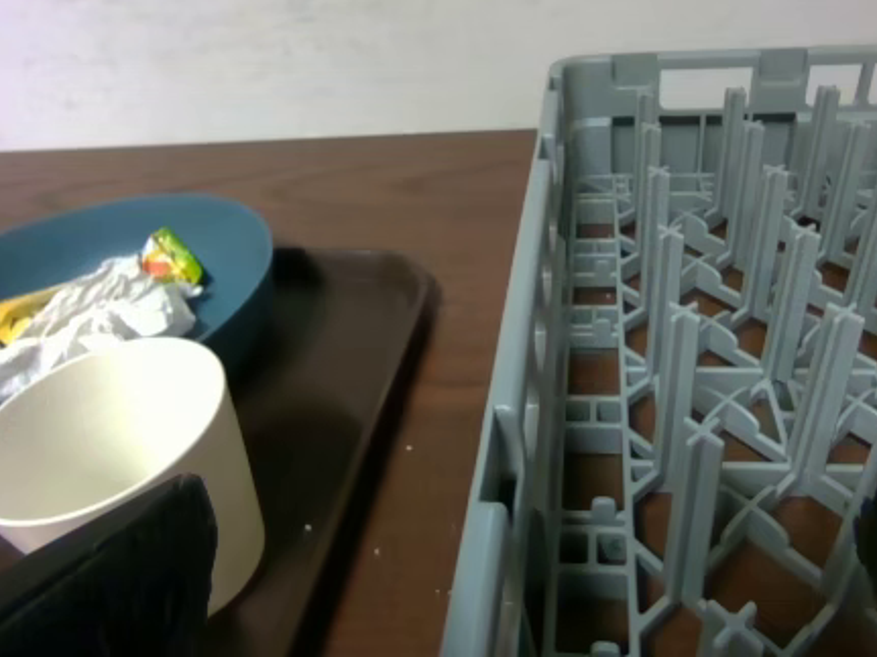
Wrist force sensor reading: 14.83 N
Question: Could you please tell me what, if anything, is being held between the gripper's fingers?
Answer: The gripper is not holding anything between its fingers.

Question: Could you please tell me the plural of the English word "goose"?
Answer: Geese

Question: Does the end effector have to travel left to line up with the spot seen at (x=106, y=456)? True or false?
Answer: true

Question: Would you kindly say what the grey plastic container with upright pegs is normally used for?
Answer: It is normally used to hold dishes or glassware for washing, drying or carrying.

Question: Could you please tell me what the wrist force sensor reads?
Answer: 14.83 N

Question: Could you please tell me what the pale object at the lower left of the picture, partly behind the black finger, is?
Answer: It is an off-white cup.

